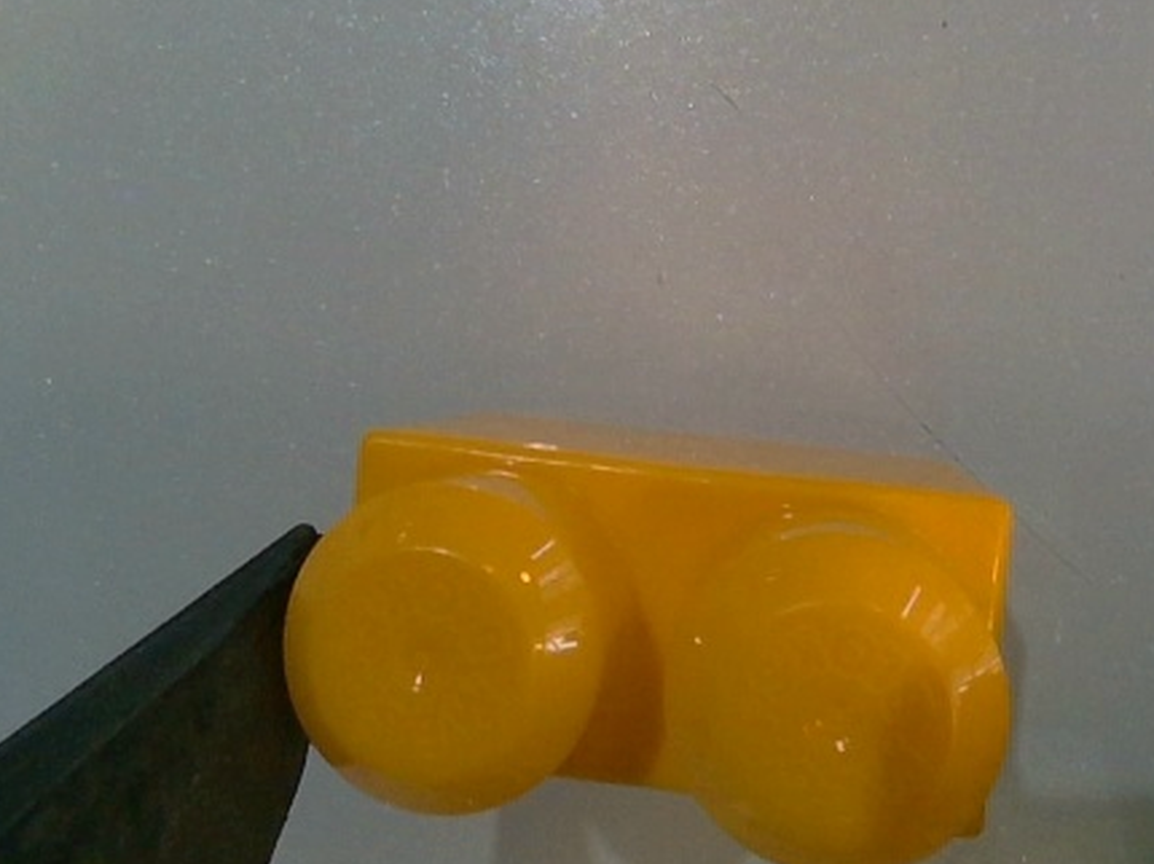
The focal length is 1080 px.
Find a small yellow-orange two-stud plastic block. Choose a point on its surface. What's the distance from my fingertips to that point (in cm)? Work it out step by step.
Where the fingertips would meet: pixel (765, 574), depth ≈ 10.2 cm
Small yellow-orange two-stud plastic block: pixel (755, 629), depth ≈ 7.8 cm
Forward = object depth − fingertip depth = 7.8 − 10.2 = -2.4 cm
Right of the fingertips ≈ -0.3 cm
Down from the fingertips ≈ -0.1 cm
Distance = √(forward² + right² + down²) = √((-2.4)² + (-0.3)² + (-0.1)²) = 2.4 cm
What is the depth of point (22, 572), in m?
0.150
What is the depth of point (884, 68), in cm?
13.9
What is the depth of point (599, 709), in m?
0.092
